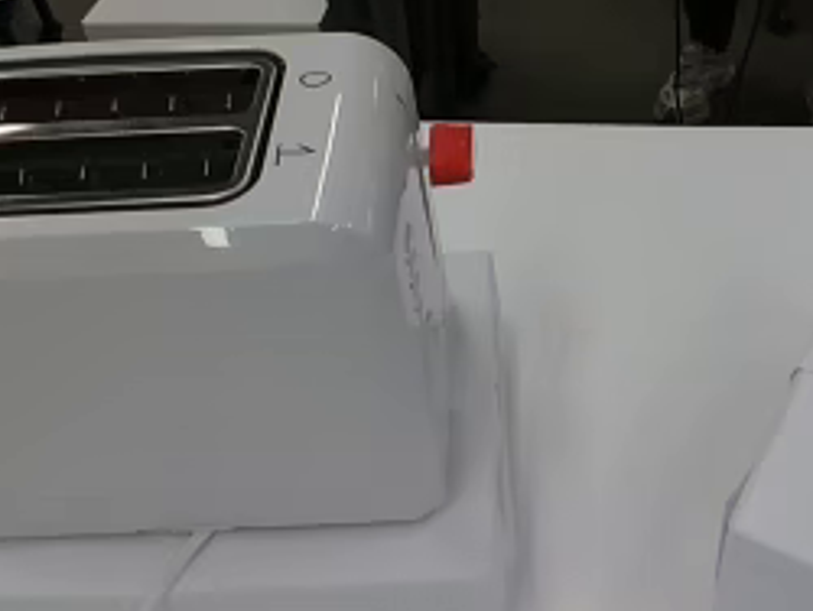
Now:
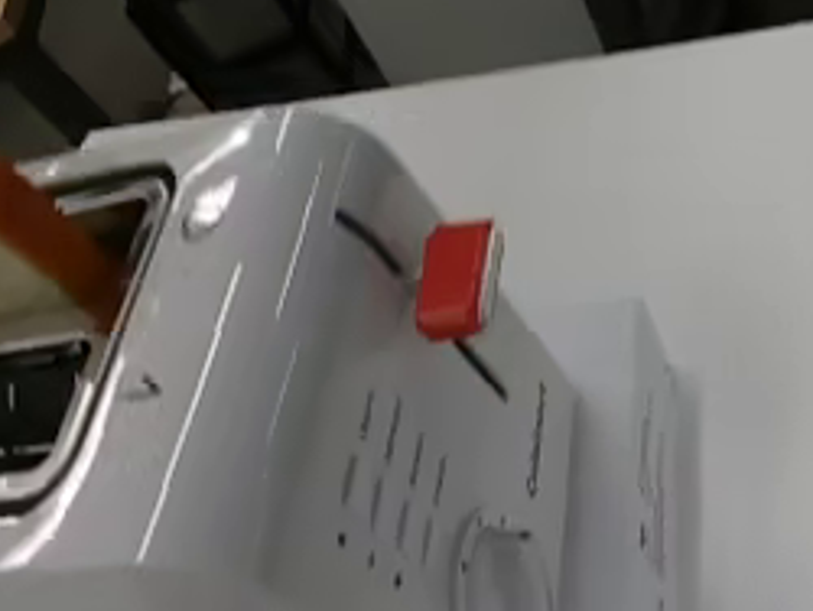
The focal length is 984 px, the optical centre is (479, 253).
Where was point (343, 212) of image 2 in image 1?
[399, 96]
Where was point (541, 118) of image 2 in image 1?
hidden
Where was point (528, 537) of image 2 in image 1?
[443, 356]
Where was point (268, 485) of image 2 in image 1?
[383, 210]
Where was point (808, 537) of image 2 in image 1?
[591, 413]
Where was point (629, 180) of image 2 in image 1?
[458, 199]
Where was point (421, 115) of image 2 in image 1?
hidden
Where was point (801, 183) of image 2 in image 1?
[581, 212]
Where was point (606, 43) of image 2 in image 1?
hidden
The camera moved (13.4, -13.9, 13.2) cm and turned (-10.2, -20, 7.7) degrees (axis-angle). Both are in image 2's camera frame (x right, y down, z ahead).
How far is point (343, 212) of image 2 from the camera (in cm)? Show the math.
In image 1: (399, 96)
Lens distortion: small
Without the rotation = (399, 96) rotated by (10.2, 20, -7.7) degrees = (718, -111)
Shift in x = 718 − 343 = 375 px
Pixels from centre = 718 − 479 = 239 px
Depth = (focal length × move right − pixels from centre × move ahead) ÷ shift = (984 × 13.4 − 239 × 13.2) ÷ 375 = (13185.6 − 3154.8) ÷ 375 = 10030.8 ÷ 375 = 26.7 cm
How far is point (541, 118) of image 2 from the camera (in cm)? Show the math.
In image 1: hidden, so can't triangulate
Depth by eye ≈ 59.3 cm
